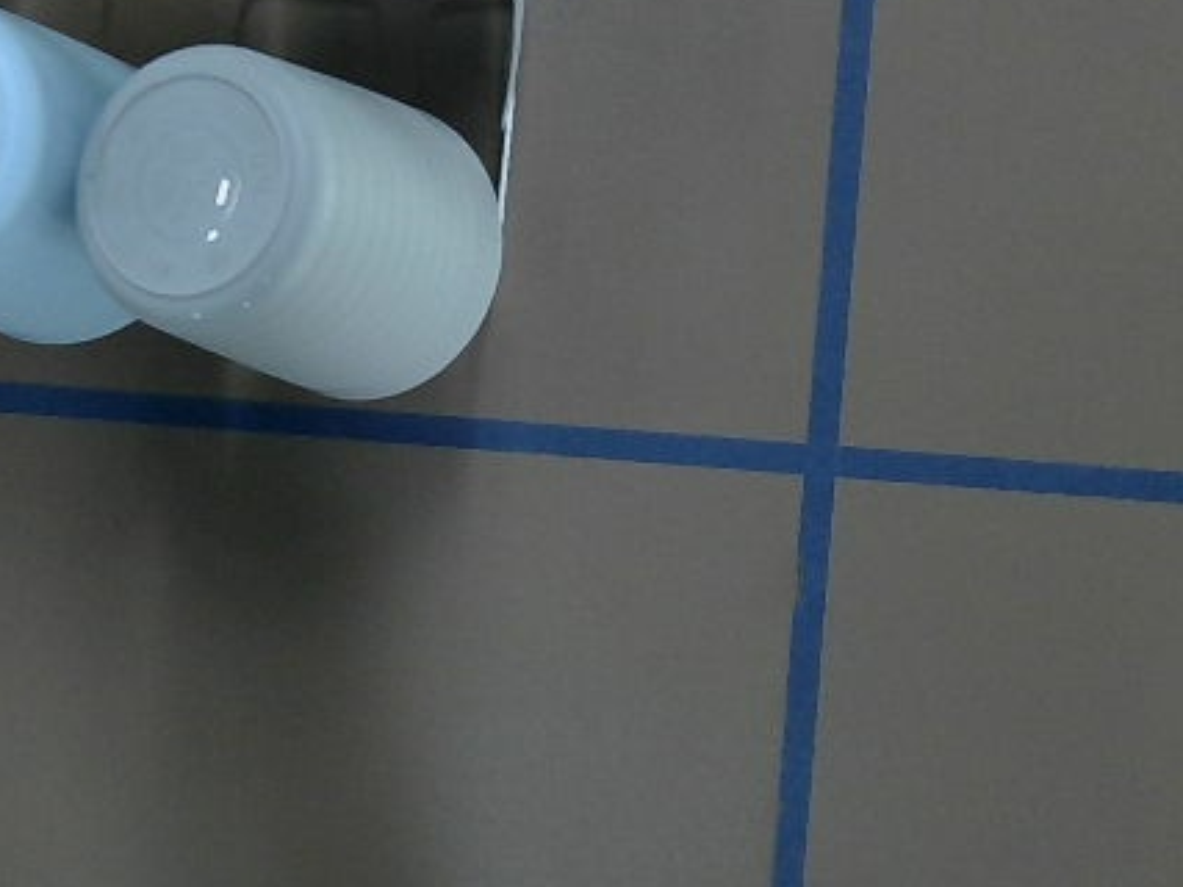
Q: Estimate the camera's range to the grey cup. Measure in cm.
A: 24.1
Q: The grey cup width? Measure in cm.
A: 6.1
